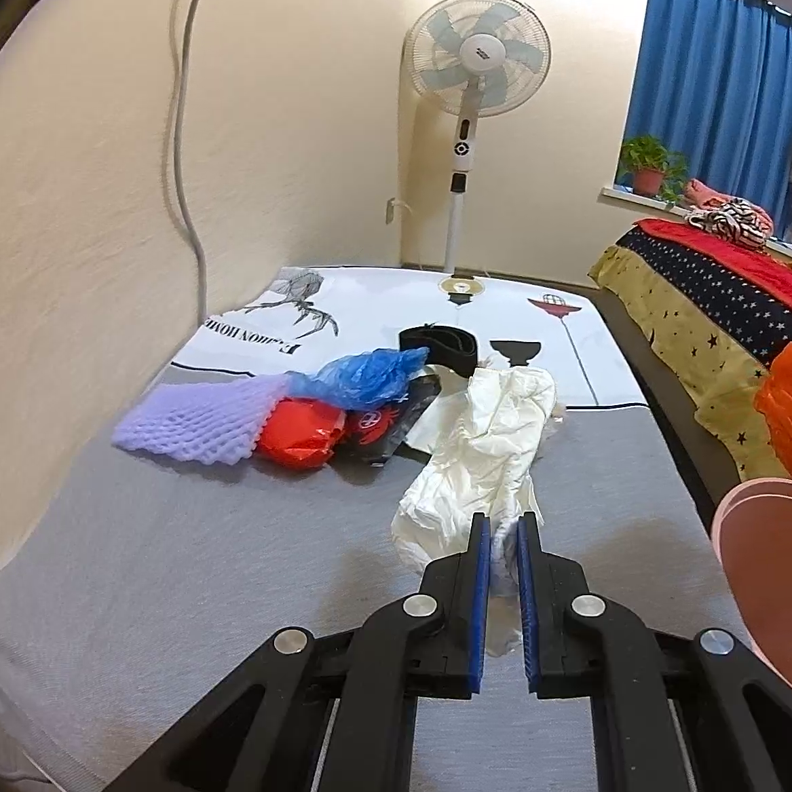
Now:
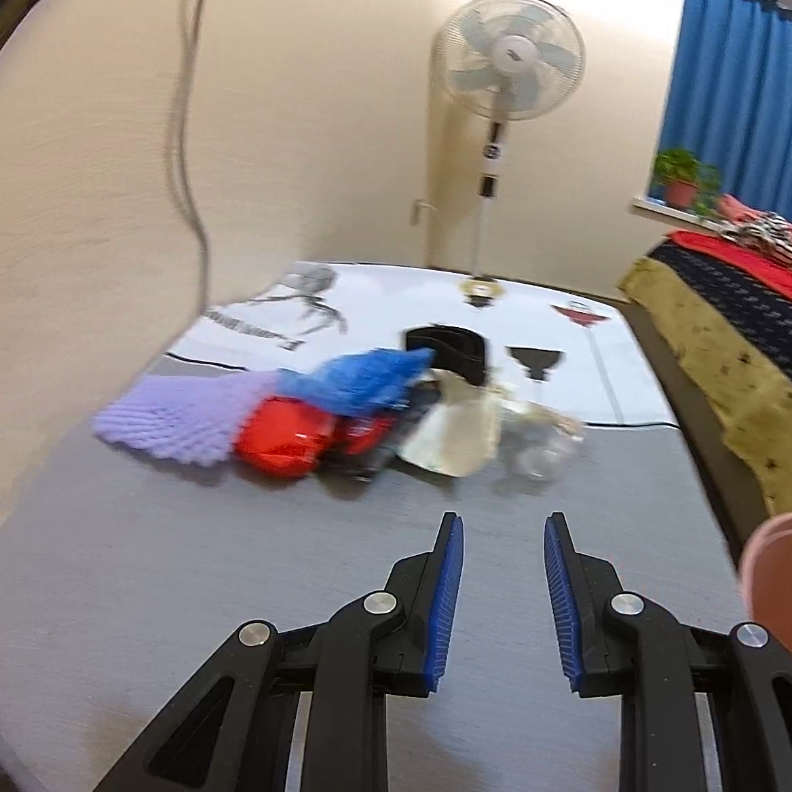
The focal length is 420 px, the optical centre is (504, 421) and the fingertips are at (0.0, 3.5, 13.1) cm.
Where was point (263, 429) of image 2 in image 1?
[282, 427]
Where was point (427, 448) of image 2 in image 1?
[429, 435]
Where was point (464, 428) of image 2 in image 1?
[460, 416]
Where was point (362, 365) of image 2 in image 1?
[367, 365]
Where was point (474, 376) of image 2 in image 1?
[465, 370]
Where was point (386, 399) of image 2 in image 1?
[390, 394]
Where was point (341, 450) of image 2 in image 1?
[353, 441]
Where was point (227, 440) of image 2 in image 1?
[250, 439]
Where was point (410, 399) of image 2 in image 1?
[410, 392]
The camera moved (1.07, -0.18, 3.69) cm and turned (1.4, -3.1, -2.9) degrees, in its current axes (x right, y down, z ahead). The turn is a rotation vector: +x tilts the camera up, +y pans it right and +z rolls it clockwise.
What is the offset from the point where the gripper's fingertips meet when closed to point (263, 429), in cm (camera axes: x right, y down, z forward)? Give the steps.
Match in image 1: (282, 427)
Lens distortion: too large to triangulate
Estimated depth ≈ 22.2 cm
Right of the camera ≈ -14.5 cm
Down from the camera ≈ 0.5 cm
From the fingertips = (right, down, depth) - fingertips = (-14.5, 0.5, 22.2) - (0.0, 3.5, 13.1) = (-14.5, -3.0, 9.1) cm
Would the fingertips close on that exact spot? no
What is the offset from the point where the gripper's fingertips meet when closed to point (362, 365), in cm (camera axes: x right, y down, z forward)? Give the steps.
Match in image 1: (367, 365)
Lens distortion: small
With the camera's turn undone = (367, 365) rotated by (-1.4, 3.1, 2.9) degrees = (395, 370)
Disparity in x = 395 - 362 = 33 px
Pixels from centre = 395 - 504 = -109 px
Depth = (focal length * move right - pixels from centre * move ahead) / disparity = (420 * 1.07 - (-109) * 3.69) / 33 = (449.4 - (-402.21)) / 33 = 851.61 / 33 = 25.8 cm
Right of the camera ≈ -9.2 cm
Down from the camera ≈ -3.6 cm
From the fingertips = (right, down, depth) - fingertips = (-9.2, -3.6, 25.8) - (0.0, 3.5, 13.1) = (-9.2, -7.1, 12.7) cm
Would the fingertips close on that exact spot? no
